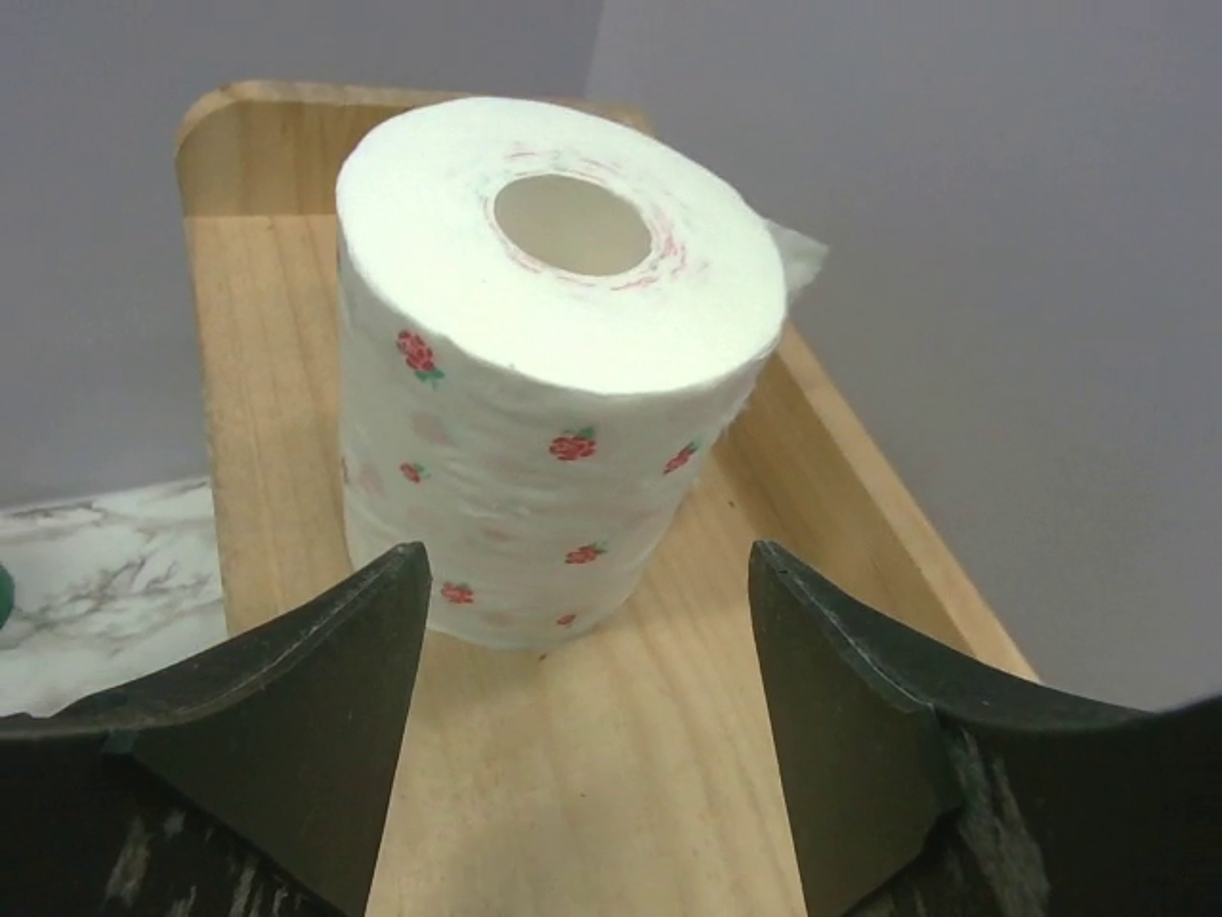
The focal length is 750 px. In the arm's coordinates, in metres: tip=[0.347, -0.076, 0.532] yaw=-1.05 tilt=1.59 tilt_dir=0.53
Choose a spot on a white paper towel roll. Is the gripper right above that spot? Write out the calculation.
White paper towel roll: at (562, 295)
Going straight down, the gripper lands at: (516, 731)
Error right in the picture ≈ -0.013 m, ignoring height (the point only appears right of the landing spot because of the viewpoint)
Error up in the picture ≈ 0.046 m
Picture right, in the arm's axes = (cos(yaw), sin(yaw)) = (cos(-1.05), sin(-1.05)) = (0.498, -0.867)
Picture up, in the arm's axes = (-sin(yaw), cos(yaw)) = (0.867, 0.498)
Move = error right × picture right + error up × picture up = -0.013 × (0.498, -0.867) + 0.046 × (0.867, 0.498) = (0.033, 0.034) m
New position = tip + move = (0.347, -0.076) + (0.033, 0.034) = (0.380, -0.042) m
Distance to move = √(0.033² + 0.034²) = 0.047 m
Lined up (within 0.02 m)? 0.047 ≥ 0.02, so no
